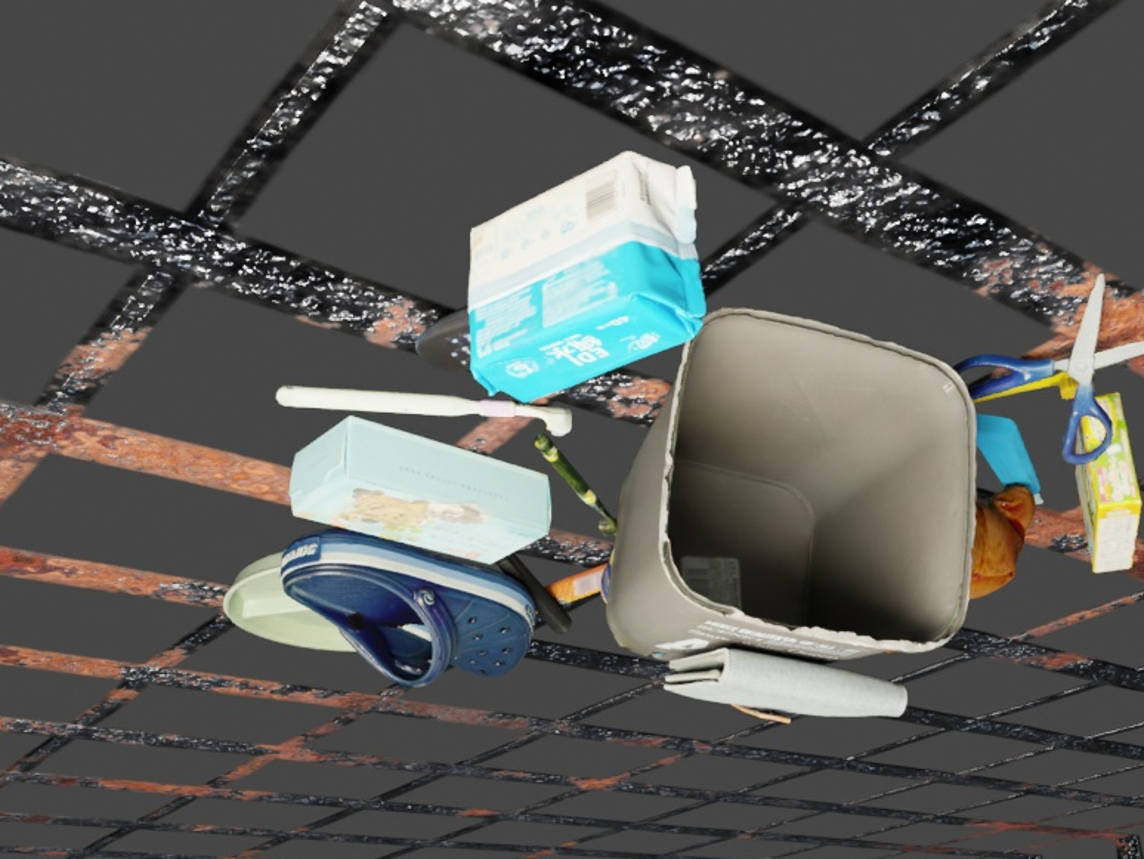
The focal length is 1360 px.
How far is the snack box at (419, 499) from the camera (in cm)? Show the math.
Opposite edges: (294, 458), (551, 524)
Actual size across the line of sight ≈ 19.1 cm
Apparent size = √((551 - 294)² + (524 - 458)²) = 265 px
Distance from the camera = focal length · actual size / apparent size = 1360 · 19.1 / 265 = 98.0 cm
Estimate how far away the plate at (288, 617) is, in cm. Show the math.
Opposite edges: (270, 554), (347, 652)
Actual size across the line of sight ≈ 11.0 cm
Apparent size = √((347 - 270)² + (652 - 554)²) = 125 px
Distance from the camera = focal length · actual size / apparent size = 1360 · 11.0 / 125 = 119.7 cm
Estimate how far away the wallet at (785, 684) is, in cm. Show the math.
Opposite edges: (667, 666), (904, 713)
Actual size across the line of sight ≈ 15.8 cm
Apparent size = √((904 - 667)² + (713 - 666)²) = 242 px
Distance from the camera = focal length · actual size / apparent size = 1360 · 15.8 / 242 = 88.8 cm
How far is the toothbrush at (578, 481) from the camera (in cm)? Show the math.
Opposite edges: (538, 434), (615, 536)
Actual size across the line of sight ≈ 9.7 cm
Apparent size = √((615 - 538)² + (536 - 434)²) = 128 px
Distance from the camera = focal length · actual size / apparent size = 1360 · 9.7 / 128 = 103.1 cm
